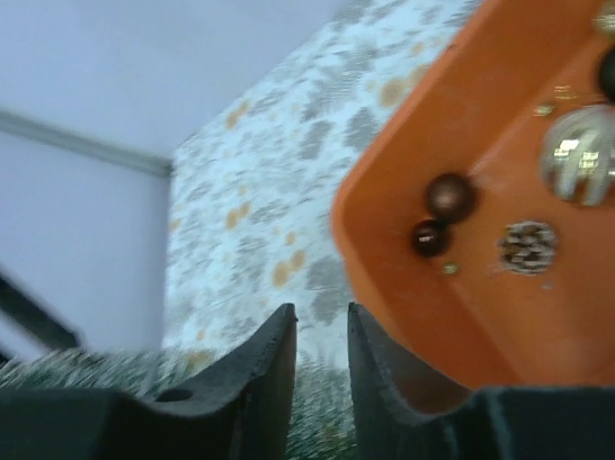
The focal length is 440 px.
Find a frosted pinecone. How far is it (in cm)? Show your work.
Location: (525, 245)
Opposite edges: (524, 274), (529, 220)
Apparent size = sqrt((529 - 524)**2 + (274 - 220)**2) = 54 px
Physical size ~ 4.3 cm
Distance from the camera = focal length * physical size / apparent size = 440 * 4.3 / 54 = 35.0 cm
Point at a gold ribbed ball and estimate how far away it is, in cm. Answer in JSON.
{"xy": [590, 152], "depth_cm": 29.3}
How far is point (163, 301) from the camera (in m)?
0.986
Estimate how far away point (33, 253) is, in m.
0.829
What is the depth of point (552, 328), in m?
0.358
